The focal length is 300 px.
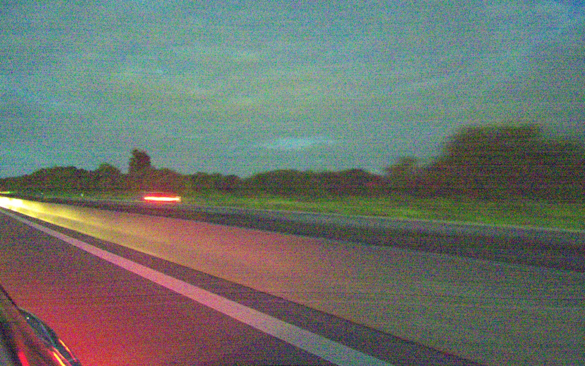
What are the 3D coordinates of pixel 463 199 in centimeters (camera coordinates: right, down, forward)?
(1380, 131, 2389)

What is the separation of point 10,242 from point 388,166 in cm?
2684

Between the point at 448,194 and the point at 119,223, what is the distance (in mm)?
23865

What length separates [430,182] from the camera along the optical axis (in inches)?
1003

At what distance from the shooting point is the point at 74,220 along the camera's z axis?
11.2 m

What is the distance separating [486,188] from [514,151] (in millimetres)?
3126

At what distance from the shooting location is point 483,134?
950 inches

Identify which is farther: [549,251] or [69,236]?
[69,236]

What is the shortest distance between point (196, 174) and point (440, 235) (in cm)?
5003

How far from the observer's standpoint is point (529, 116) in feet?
74.0

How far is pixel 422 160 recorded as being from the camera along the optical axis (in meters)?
26.4

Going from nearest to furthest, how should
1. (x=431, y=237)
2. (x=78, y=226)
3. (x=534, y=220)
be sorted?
(x=431, y=237) < (x=78, y=226) < (x=534, y=220)

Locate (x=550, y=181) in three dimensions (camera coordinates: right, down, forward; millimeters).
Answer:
(17915, -39, 20785)

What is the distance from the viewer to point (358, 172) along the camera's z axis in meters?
31.1

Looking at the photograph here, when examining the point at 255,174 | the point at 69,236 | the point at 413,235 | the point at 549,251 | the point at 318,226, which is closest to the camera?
the point at 549,251

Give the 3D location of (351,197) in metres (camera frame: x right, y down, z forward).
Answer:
(6.52, 1.51, 31.03)

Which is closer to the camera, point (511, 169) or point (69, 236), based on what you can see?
point (69, 236)

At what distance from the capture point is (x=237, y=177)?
153 feet

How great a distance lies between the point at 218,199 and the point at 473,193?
103 ft

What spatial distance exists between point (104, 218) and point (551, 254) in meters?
10.5

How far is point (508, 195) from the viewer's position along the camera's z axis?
2175 centimetres

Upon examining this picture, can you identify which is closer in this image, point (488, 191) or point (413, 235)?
point (413, 235)

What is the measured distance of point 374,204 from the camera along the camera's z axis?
92.6 ft
